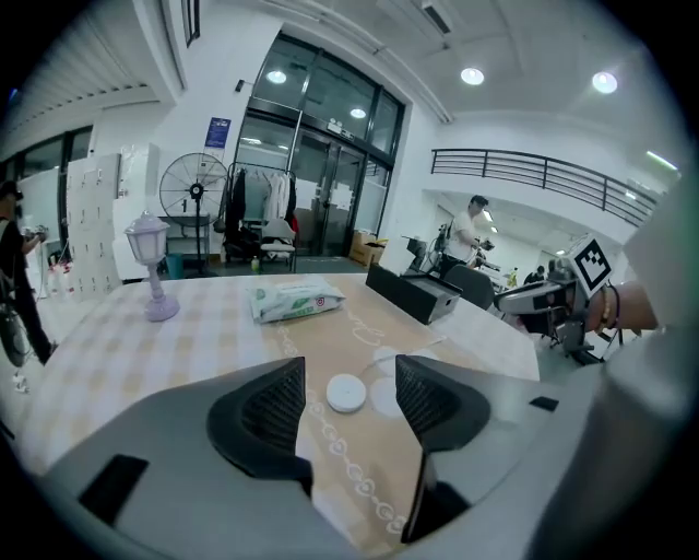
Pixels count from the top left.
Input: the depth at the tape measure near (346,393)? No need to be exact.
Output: Approx. 18 cm
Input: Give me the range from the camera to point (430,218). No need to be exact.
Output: Approx. 543 cm
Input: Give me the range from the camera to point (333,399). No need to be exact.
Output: Approx. 18 cm
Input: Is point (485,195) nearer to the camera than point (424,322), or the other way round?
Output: Point (424,322)
